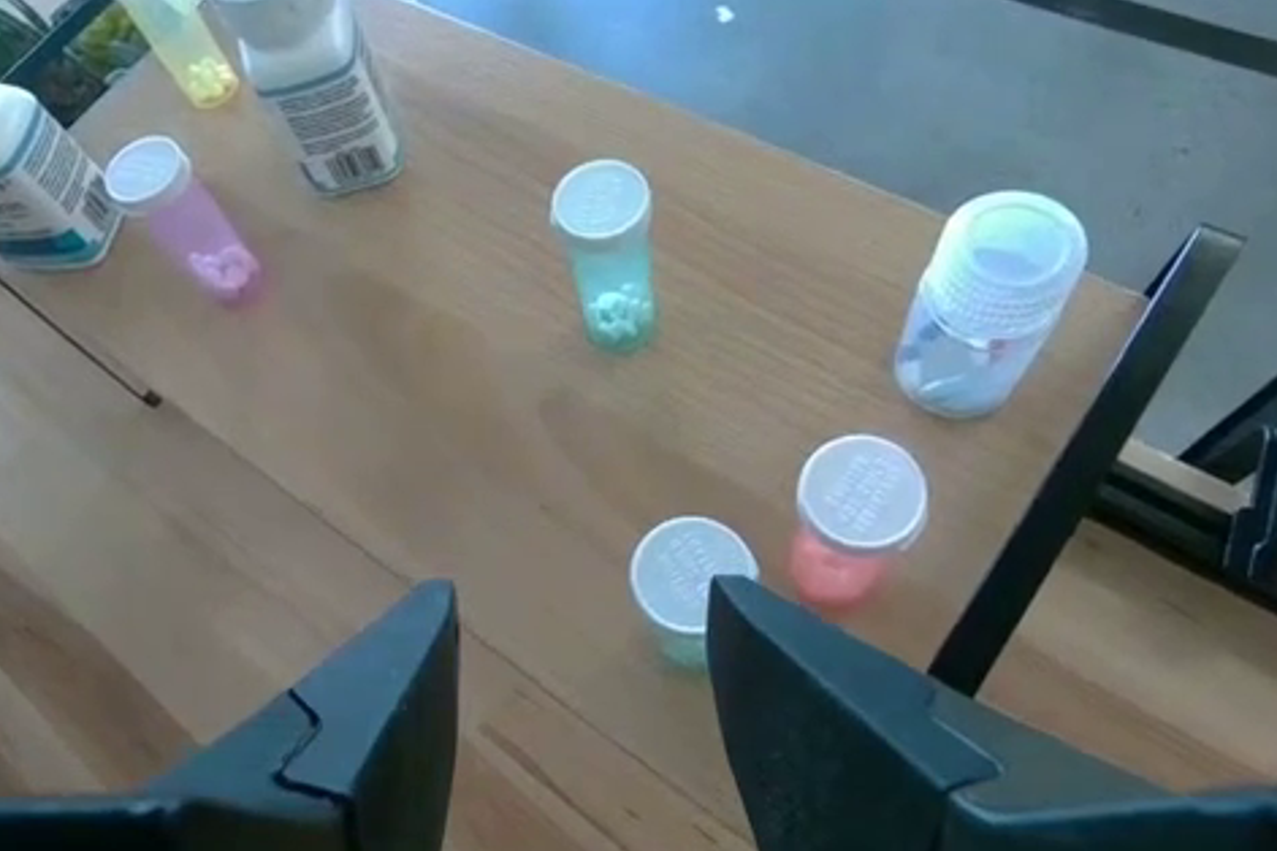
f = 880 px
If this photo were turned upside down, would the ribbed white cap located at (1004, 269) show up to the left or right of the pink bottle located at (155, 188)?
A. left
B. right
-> A
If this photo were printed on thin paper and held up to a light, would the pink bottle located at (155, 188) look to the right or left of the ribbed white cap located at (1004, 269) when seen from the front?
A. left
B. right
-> A
